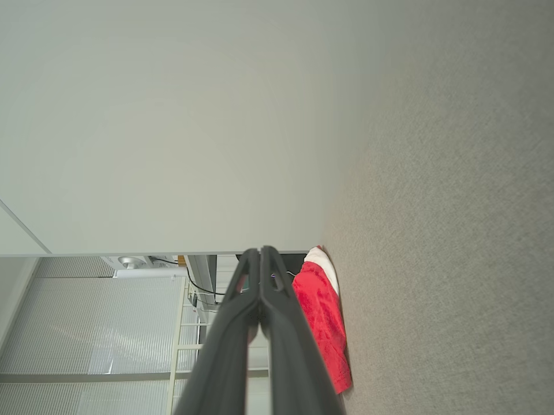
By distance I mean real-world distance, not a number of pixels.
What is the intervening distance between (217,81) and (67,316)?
2.397m

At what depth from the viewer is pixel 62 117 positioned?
51.4 centimetres

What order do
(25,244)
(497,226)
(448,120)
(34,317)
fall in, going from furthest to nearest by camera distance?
(34,317)
(25,244)
(448,120)
(497,226)

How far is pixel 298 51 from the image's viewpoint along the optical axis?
491 millimetres

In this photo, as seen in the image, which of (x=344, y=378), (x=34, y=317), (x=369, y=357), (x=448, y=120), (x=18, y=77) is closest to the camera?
(x=448, y=120)

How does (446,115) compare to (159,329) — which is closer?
(446,115)

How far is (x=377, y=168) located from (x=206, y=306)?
139.2 centimetres

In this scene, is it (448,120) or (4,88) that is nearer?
(448,120)

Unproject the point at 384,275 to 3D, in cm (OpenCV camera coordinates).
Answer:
(11.1, 7.1, 30.4)

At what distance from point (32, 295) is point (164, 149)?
2.398 meters

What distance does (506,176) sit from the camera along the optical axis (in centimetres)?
16.5

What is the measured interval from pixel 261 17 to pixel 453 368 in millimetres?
506

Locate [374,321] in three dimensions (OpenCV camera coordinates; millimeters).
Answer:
(108, 128, 325)

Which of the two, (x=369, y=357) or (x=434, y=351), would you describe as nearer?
(x=434, y=351)

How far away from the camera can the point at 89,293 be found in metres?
2.127

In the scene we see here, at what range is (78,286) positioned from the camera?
7.063ft

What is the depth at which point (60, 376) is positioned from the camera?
1842 millimetres

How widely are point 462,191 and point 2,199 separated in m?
0.938

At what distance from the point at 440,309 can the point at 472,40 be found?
0.624 ft

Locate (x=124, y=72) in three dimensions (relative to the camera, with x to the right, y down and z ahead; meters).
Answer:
(-0.260, -0.233, 0.465)

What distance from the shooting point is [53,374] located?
6.035 ft

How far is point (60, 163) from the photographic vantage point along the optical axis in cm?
59.4

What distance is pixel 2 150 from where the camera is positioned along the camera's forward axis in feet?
1.815
